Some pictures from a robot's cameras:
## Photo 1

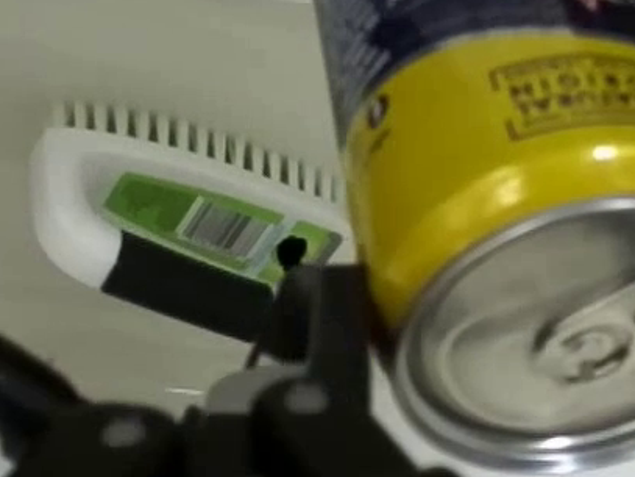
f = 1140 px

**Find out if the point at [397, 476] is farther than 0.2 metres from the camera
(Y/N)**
N

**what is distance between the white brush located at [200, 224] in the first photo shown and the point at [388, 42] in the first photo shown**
0.204 metres

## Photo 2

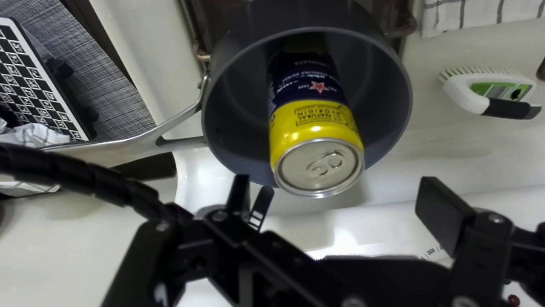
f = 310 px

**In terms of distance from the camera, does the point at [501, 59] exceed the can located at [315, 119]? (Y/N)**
Y

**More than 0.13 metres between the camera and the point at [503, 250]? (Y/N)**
N

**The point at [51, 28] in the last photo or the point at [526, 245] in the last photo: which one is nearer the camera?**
the point at [526, 245] in the last photo

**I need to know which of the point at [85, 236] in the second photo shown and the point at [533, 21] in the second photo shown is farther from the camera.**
the point at [85, 236] in the second photo shown

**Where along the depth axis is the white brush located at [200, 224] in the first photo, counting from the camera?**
0.358 metres

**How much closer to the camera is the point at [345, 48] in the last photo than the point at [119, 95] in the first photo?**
0.059 metres

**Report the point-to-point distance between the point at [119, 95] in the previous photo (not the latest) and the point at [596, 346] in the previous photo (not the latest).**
0.235 metres

